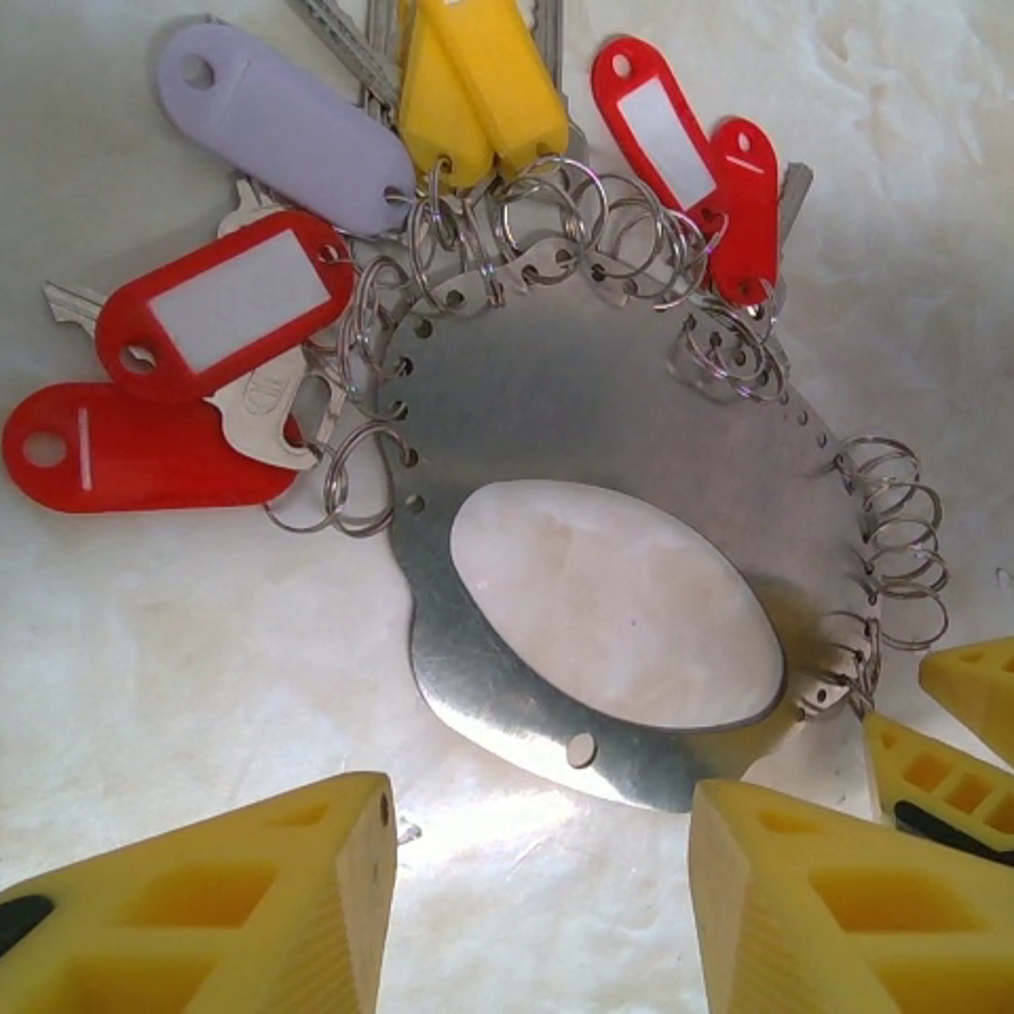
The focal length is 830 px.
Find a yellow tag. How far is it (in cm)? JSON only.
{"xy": [482, 32], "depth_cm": 16.8}
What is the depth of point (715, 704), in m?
0.223
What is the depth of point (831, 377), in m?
0.240
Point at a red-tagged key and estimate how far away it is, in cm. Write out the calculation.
Location: (193, 326)
Edges: (106, 369), (348, 248)
Span in the image = √((348 - 106)² + (369 - 248)²) = 271 px
Physical span ≈ 4.9 cm
Distance = focal length × physical span / span in the image = 830 × 4.9 / 271 = 15.0 cm
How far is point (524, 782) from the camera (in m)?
0.194
